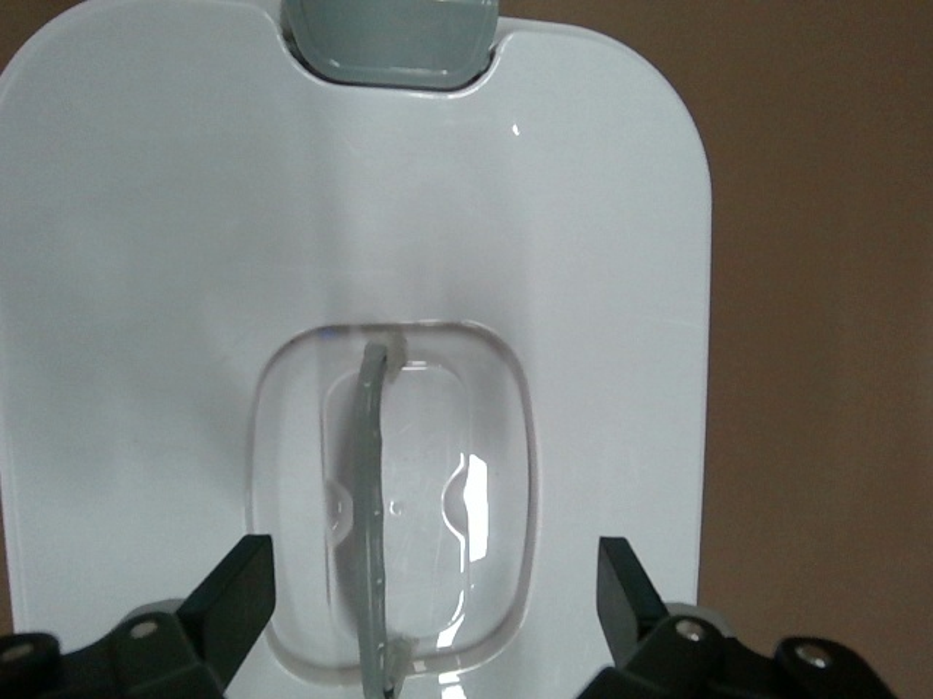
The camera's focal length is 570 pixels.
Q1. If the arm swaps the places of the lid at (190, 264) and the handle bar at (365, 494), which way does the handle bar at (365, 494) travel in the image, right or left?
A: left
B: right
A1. A: left

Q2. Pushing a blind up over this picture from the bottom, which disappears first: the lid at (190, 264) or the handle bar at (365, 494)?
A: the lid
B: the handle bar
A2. B: the handle bar

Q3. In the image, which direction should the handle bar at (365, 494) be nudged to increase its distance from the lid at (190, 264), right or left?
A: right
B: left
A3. A: right

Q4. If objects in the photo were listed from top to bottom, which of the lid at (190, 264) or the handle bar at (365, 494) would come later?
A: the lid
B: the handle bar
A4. B: the handle bar

